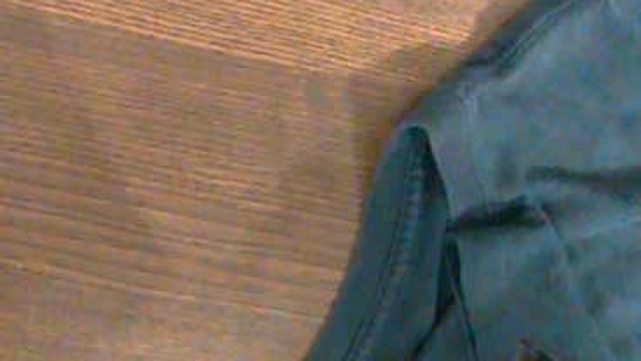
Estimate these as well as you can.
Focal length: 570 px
**what is distance of point [164, 77] to the camera**
0.223 m

**Please report the distance between the lens and point [157, 302].**
0.225 m

**What's the depth to point [122, 330]?**
0.221 m

**distance from camera to point [368, 67]?**
0.247 m

**Estimate the distance between the camera and point [225, 93].**
0.230 m

